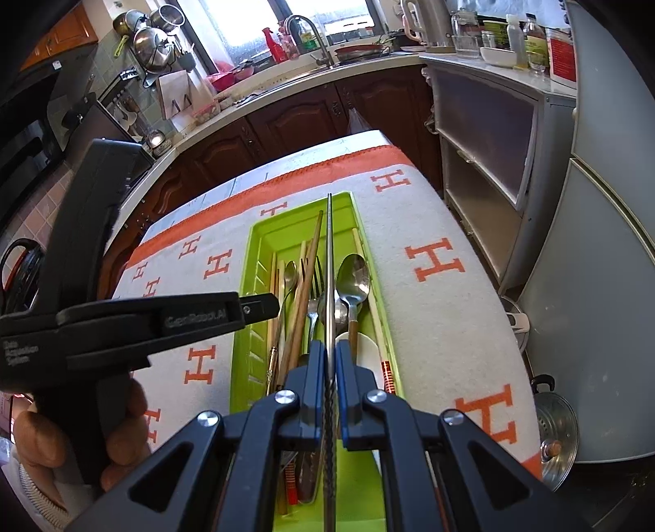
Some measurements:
Could you estimate how far the spot at pixel (482, 402) is from the camera?
A) 12 inches
B) 18 inches
C) 8 inches
D) 5 inches
-> D)
Nearer to camera: the spot at pixel (361, 144), or the spot at pixel (516, 409)?
A) the spot at pixel (361, 144)
B) the spot at pixel (516, 409)
-> B)
If I'm looking through this camera, how far away is the spot at pixel (353, 387)?
A) 7 inches
B) 3 inches
-> B)
Figure out whether the spot at pixel (400, 120) or the spot at pixel (468, 256) is nearer the camera.
A) the spot at pixel (400, 120)
B) the spot at pixel (468, 256)
-> B)
How far off is the spot at pixel (342, 199) from whoever took this picture?
A) 3 inches
B) 5 inches
C) 10 inches
-> C)
How much is the distance from the spot at pixel (361, 144) to the spot at pixel (482, 402)?
A) 17 inches
B) 11 inches
C) 27 inches
D) 7 inches
-> A)
